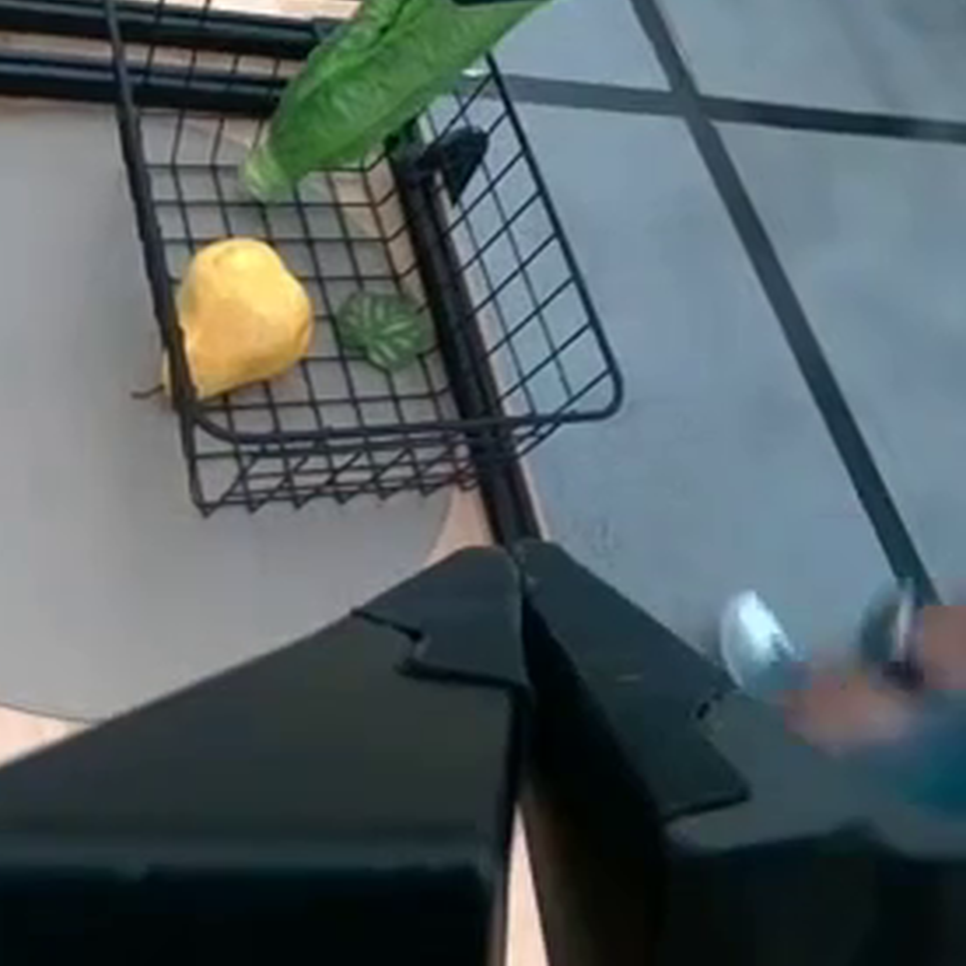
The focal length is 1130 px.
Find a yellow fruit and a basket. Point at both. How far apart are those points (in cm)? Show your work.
Yellow fruit: pixel (243, 302), depth ≈ 58.3 cm
Basket: pixel (421, 225), depth ≈ 73.5 cm
Gap across the image ≈ 12.1 cm
Depth gap = 73.5 - 58.3 = 15.2 cm
Straight-line distance = √(gap across the image² + depth gap²) = √(12.1² + 15.2²) = 19.4 cm
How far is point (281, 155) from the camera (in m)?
0.682
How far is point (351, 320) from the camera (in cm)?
67.9
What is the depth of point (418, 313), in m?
0.707
